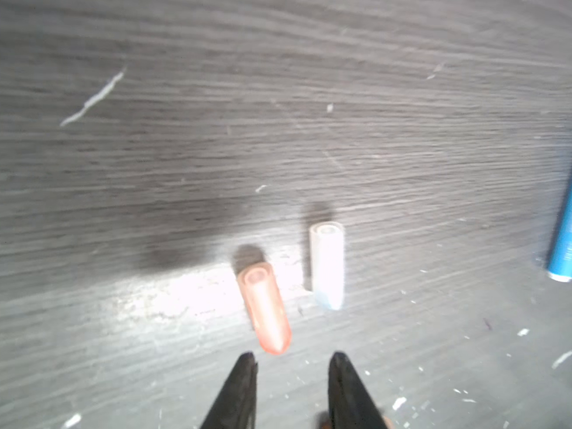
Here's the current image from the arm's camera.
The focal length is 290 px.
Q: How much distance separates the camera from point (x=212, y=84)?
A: Its depth is about 10.1 centimeters.
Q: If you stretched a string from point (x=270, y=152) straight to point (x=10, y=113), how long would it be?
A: Looks like 7.9 centimeters.
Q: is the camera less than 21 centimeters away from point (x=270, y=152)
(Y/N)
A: Y.
